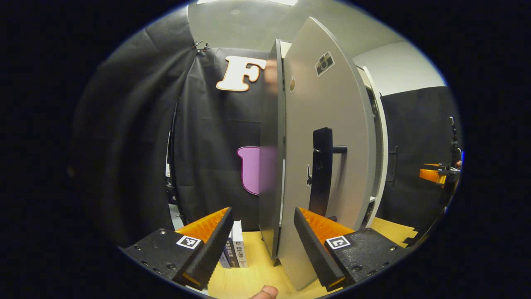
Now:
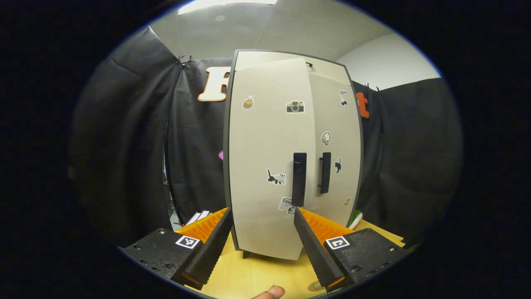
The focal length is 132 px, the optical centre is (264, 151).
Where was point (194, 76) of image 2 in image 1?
[211, 63]
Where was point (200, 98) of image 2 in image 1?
[218, 86]
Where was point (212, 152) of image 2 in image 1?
[228, 148]
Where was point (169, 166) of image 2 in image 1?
[174, 165]
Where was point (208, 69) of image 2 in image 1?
[228, 58]
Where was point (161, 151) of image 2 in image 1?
[165, 145]
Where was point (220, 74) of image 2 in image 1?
[241, 64]
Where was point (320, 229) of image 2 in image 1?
on the gripper
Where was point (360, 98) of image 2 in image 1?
hidden
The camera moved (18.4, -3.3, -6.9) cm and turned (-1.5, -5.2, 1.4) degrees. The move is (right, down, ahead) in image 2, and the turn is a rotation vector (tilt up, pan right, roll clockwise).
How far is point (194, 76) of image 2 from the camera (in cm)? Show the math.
Same point in image 1: (211, 63)
Lens distortion: too large to triangulate
Depth ≈ 65.1 cm
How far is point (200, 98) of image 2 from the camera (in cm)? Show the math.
Same point in image 1: (218, 86)
Lens distortion: too large to triangulate
Depth ≈ 66.2 cm
